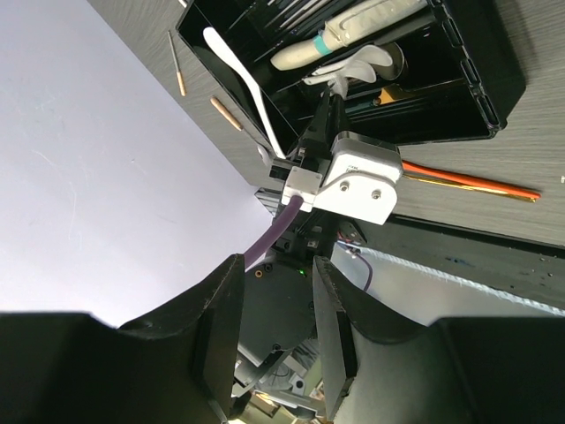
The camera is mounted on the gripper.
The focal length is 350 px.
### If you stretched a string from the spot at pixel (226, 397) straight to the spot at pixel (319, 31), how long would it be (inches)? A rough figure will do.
Roughly 13 inches.

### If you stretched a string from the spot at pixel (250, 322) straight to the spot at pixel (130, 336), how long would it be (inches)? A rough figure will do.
Roughly 7 inches.

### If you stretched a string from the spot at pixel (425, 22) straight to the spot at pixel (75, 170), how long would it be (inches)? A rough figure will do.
Roughly 30 inches.

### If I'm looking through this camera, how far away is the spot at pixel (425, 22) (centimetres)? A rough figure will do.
Close to 25 centimetres.

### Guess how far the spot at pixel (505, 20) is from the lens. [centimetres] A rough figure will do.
It's 22 centimetres away.

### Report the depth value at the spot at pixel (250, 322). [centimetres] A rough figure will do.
About 21 centimetres from the camera.

